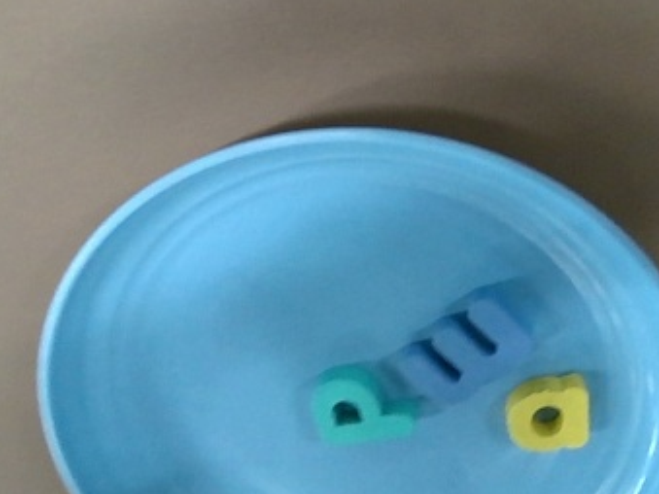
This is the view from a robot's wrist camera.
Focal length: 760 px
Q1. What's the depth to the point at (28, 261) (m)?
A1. About 0.237 m

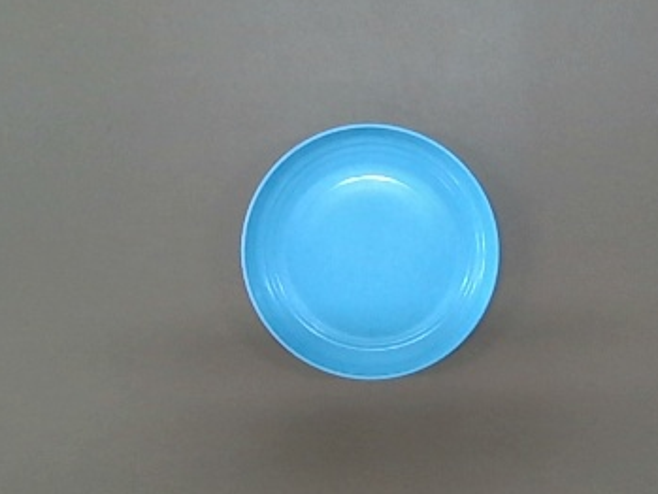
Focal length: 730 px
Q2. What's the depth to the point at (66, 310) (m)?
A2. About 0.613 m

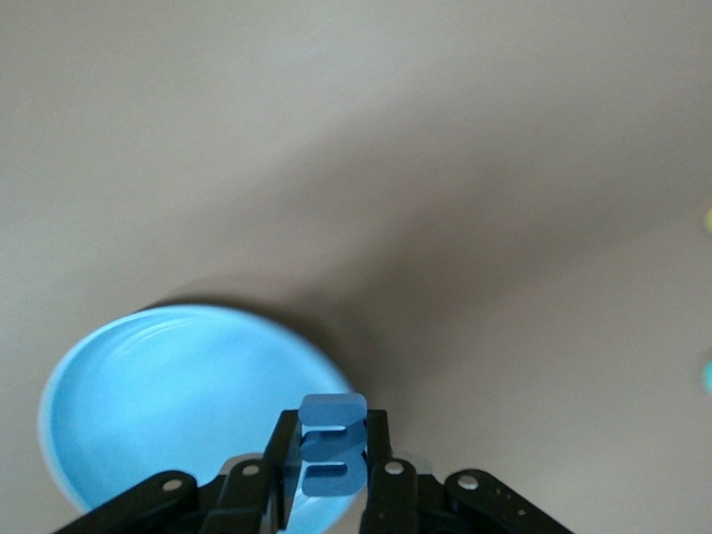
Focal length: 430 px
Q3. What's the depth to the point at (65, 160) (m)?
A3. About 0.237 m

